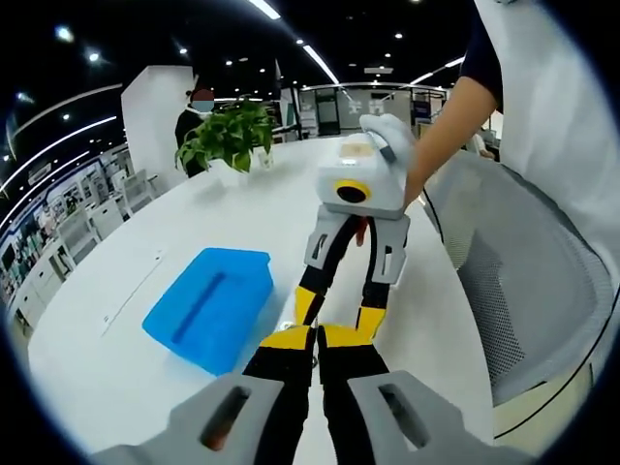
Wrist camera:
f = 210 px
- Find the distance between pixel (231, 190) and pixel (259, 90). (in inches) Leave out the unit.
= 202.6
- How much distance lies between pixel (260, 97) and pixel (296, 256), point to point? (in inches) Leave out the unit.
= 220.5
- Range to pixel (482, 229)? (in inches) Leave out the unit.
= 10.5
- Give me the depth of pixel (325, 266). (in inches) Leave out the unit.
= 7.4
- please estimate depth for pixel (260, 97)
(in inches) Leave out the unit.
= 172.9
